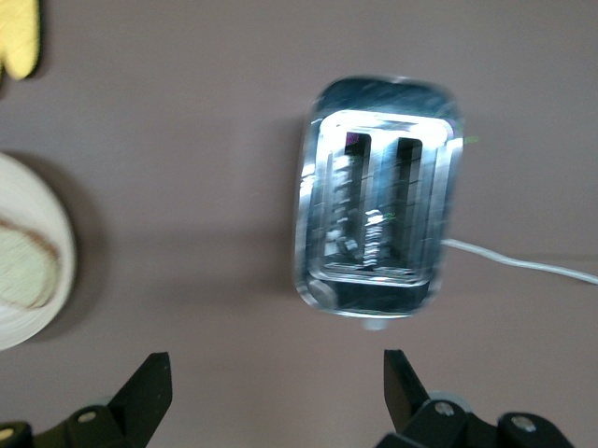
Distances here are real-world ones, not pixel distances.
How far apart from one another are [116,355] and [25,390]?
164 mm

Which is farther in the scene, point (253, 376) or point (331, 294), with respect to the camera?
point (253, 376)

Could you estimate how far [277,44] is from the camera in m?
0.520

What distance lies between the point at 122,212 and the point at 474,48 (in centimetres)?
57.5

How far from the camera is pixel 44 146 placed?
54.0cm

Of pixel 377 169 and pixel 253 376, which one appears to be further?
pixel 253 376

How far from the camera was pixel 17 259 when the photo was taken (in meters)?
0.524

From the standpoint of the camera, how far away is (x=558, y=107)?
0.527 m

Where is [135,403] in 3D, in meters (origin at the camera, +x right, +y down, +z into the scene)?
(-0.054, 0.058, 0.117)

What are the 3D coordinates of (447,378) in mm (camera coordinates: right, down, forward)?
(235, 247, 578)

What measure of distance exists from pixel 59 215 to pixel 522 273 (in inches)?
27.41

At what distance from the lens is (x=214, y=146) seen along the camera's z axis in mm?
538

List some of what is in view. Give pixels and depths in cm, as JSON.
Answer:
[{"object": "toaster", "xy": [379, 197], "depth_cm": 36.8}]

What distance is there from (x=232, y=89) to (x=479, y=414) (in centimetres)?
64.6

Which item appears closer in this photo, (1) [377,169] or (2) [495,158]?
(1) [377,169]

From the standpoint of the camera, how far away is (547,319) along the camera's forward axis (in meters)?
0.565

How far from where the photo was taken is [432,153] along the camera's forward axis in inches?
14.28

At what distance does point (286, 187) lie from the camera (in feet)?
1.784
